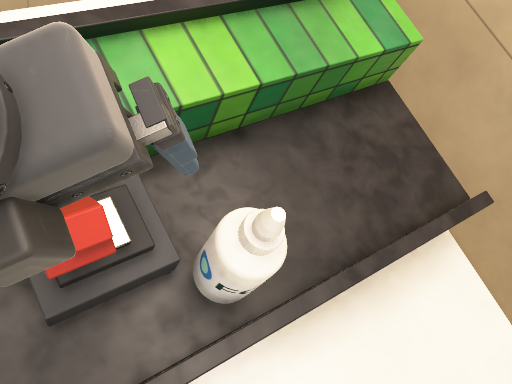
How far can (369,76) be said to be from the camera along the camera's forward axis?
25.87 inches

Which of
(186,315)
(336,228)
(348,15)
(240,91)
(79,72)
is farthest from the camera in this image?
(348,15)

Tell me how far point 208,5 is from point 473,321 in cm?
56.0

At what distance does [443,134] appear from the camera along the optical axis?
1.611 m

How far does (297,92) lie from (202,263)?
0.263 meters

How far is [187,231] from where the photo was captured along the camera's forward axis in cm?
50.2

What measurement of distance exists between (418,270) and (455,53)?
1.066m

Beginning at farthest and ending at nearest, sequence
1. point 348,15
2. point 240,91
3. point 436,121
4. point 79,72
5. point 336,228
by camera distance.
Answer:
point 436,121, point 348,15, point 336,228, point 240,91, point 79,72

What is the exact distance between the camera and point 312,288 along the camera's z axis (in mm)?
488

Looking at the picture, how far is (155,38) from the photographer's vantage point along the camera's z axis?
0.486m

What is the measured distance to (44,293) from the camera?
396mm

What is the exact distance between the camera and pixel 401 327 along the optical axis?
24.19 inches

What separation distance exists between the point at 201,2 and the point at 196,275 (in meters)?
0.298

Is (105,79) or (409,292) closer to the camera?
(105,79)

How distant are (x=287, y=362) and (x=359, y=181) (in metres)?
0.249

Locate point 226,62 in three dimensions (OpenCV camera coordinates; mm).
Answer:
(-33, -144, 503)

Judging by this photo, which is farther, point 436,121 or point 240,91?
point 436,121

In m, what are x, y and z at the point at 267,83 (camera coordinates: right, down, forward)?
(0.013, -0.123, 0.513)

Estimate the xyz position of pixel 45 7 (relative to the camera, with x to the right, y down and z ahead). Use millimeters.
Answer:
(-275, -241, 591)

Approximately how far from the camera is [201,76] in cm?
48.4

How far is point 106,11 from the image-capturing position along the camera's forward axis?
456 millimetres

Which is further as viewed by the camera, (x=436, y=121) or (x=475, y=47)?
(x=436, y=121)

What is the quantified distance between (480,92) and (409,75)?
0.278 metres
